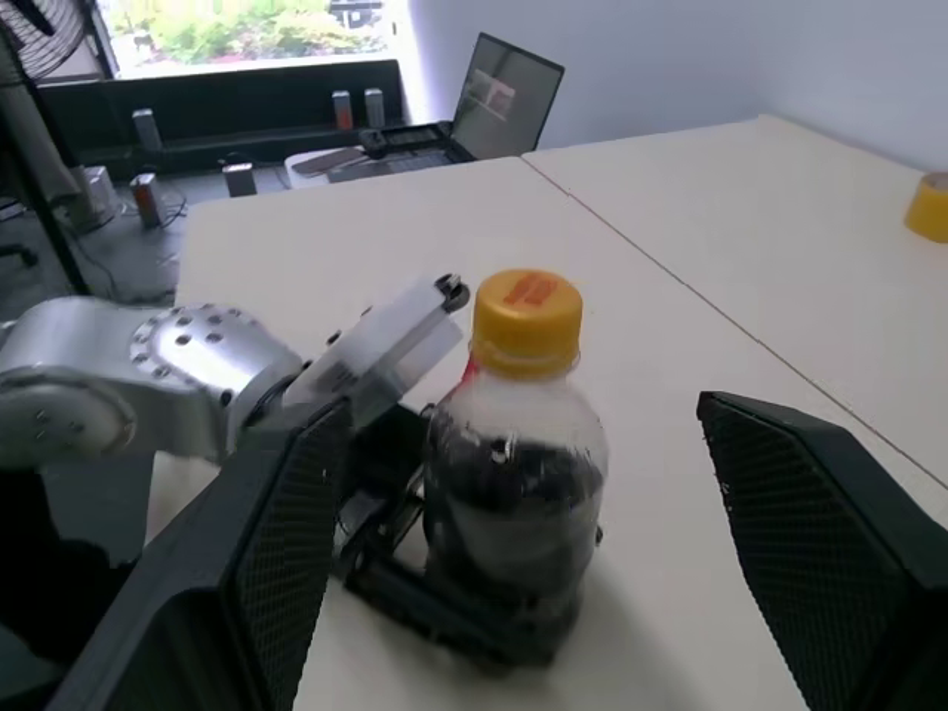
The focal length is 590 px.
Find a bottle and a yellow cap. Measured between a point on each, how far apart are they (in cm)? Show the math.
Bottle: pixel (514, 452), depth ≈ 17.2 cm
Yellow cap: pixel (528, 310), depth ≈ 15.5 cm
Offset in the image plane ≈ 4.0 cm
Depth offset = 17.2 − 15.5 = 1.7 cm
Distance = √(offset in the image plane² + depth offset²) = √(4.0² + 1.7²) = 4.3 cm
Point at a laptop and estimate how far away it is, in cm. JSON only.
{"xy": [511, 85], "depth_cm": 88.0}
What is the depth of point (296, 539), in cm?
7.5
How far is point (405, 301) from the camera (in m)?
0.207
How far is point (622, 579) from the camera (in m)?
0.258
